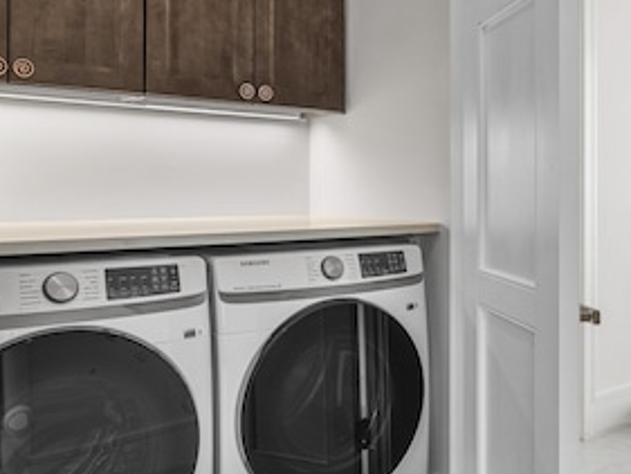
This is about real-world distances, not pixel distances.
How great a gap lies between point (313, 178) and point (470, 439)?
4.62 ft

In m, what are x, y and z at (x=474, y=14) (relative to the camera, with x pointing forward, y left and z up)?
(1.63, -0.39, 0.54)

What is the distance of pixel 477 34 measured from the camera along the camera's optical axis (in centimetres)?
161

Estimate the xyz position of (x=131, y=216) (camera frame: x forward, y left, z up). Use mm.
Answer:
(2629, 615, 75)

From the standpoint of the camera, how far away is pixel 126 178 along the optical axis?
2.62 m

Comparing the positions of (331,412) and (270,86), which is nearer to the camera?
(331,412)

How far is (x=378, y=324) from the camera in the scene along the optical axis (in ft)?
6.38

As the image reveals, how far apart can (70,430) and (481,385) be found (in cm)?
88

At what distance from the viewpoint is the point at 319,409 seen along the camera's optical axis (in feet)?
6.12

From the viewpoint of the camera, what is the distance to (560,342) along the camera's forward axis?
1170 mm

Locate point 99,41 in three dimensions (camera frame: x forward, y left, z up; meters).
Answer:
(2.23, 0.61, 0.58)

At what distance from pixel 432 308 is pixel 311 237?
493 mm

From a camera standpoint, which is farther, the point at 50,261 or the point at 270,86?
the point at 270,86

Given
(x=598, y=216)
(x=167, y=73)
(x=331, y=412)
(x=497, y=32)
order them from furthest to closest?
(x=598, y=216) → (x=167, y=73) → (x=331, y=412) → (x=497, y=32)

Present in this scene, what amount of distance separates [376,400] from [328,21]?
4.55 ft

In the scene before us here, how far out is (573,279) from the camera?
1.17m

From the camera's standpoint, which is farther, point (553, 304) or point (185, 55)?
point (185, 55)

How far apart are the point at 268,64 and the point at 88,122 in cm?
63

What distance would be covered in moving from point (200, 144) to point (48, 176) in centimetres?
51

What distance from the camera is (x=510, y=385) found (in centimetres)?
142

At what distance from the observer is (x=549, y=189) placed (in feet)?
3.92

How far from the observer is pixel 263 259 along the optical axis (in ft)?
5.99

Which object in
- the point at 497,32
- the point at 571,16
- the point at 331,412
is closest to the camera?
the point at 571,16
